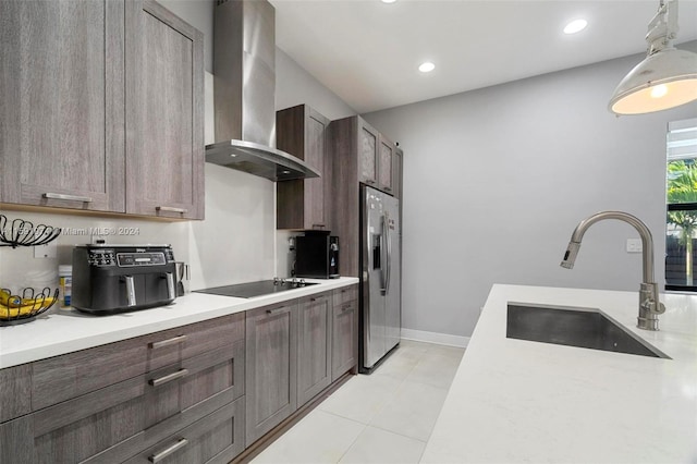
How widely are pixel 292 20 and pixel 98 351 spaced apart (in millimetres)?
2524

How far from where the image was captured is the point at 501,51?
2.79 meters

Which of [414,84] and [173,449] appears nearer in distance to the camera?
[173,449]

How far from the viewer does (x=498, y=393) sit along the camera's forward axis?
61 cm

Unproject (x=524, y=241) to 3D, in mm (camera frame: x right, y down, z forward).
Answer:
(1922, 101, 3271)

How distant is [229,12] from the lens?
2.07 meters

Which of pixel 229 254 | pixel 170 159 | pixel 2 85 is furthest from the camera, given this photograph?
pixel 229 254

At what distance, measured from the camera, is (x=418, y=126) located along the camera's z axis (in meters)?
3.83

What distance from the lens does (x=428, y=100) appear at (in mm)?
3770

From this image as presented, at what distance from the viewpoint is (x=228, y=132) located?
2043 millimetres

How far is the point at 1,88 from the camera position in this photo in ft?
3.41

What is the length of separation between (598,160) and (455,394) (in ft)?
11.3

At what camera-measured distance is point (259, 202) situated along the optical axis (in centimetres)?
252

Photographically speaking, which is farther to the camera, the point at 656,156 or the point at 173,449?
the point at 656,156

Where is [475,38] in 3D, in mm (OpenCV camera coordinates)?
(1100, -1676, 2596)

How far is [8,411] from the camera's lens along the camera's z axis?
33.7 inches

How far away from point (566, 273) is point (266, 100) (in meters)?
3.28

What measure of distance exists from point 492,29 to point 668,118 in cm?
184

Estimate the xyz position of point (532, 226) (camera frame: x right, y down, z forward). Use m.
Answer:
(1.99, -0.06, 3.24)

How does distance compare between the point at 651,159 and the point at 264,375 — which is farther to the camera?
the point at 651,159

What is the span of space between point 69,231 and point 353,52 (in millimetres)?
2551

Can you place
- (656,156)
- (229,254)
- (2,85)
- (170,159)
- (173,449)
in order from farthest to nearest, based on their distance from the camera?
(656,156) → (229,254) → (170,159) → (173,449) → (2,85)

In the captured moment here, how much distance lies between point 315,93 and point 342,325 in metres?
2.43
